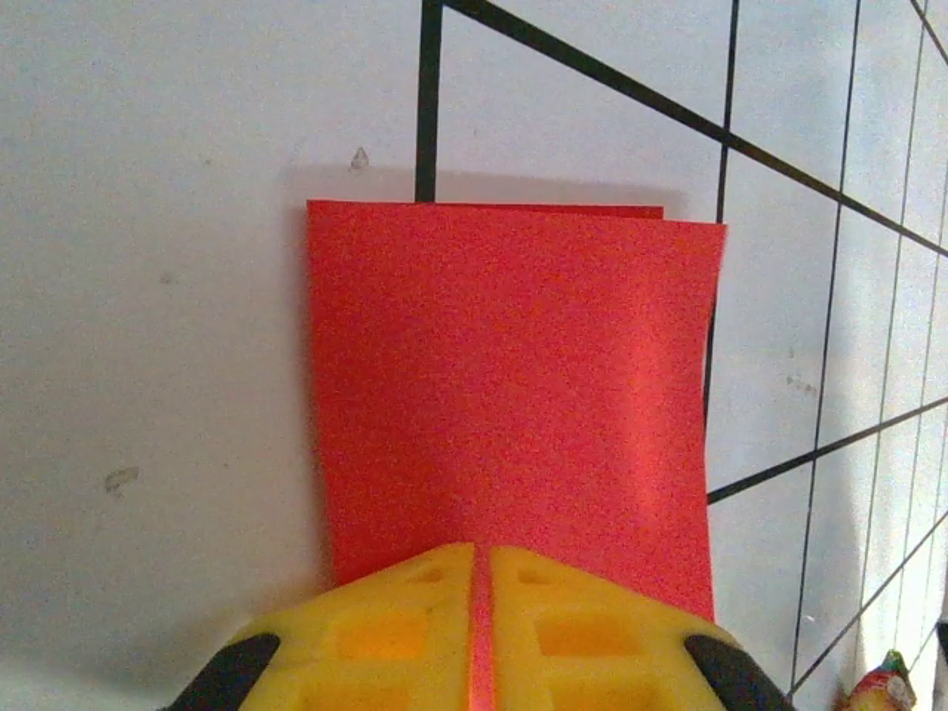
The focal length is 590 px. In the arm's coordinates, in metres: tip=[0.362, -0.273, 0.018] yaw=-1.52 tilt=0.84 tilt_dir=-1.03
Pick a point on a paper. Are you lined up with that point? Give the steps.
Paper: pixel (511, 416)
Going straight down, the gripper lands at: (443, 555)
Offset right in the picture ≈ 0.010 m
Offset up in the picture ≈ 0.024 m
Picture right, in the arm's axes = (cos(yaw), sin(yaw)) = (cos(-1.52), sin(-1.52)) = (0.051, -0.999)
Picture up, in the arm's axes = (-sin(yaw), cos(yaw)) = (0.999, 0.051)
Move = offset right × picture right + offset up × picture up = 0.010 × (0.051, -0.999) + 0.024 × (0.999, 0.051) = (0.024, -0.009) m
Target = tip + move = (0.362, -0.273) + (0.024, -0.009) = (0.386, -0.282) m
Distance to move = √(0.024² + (-0.009)²) = 0.026 m
Lined up (within 0.02 m)? 0.026 ≥ 0.02, so no
